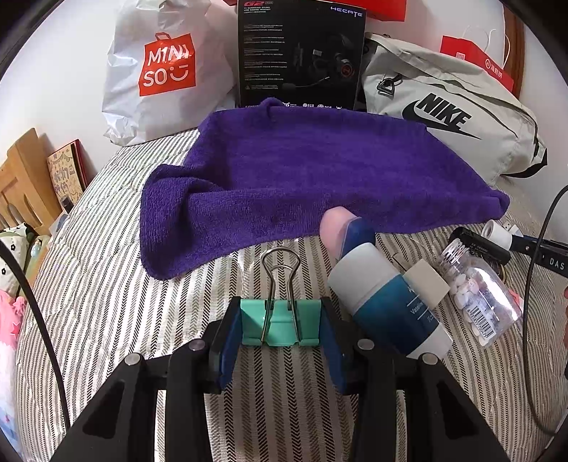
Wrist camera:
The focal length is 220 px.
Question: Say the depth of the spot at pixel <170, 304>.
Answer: about 0.121 metres

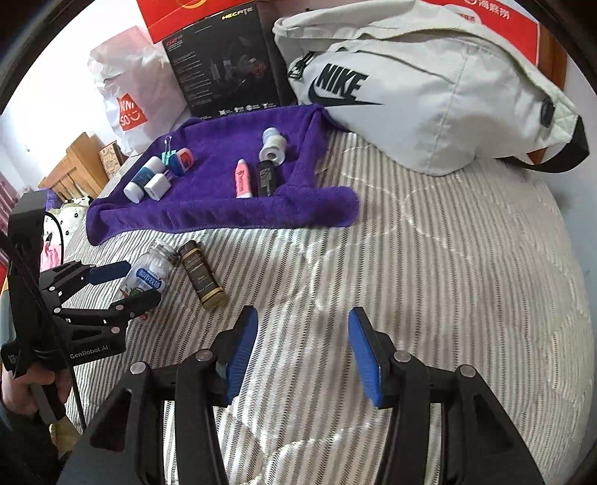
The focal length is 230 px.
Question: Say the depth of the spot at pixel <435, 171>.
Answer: about 0.217 metres

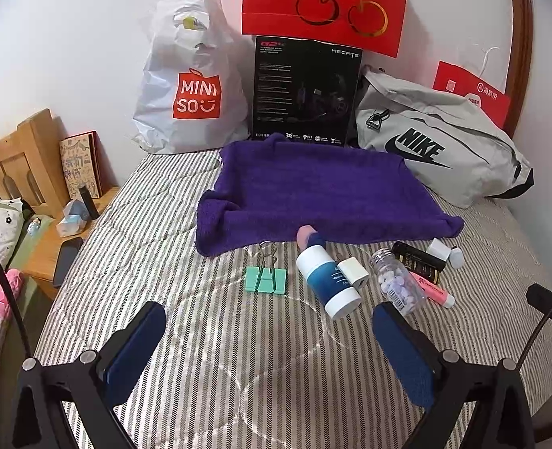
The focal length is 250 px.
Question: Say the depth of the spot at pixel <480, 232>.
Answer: about 0.353 metres

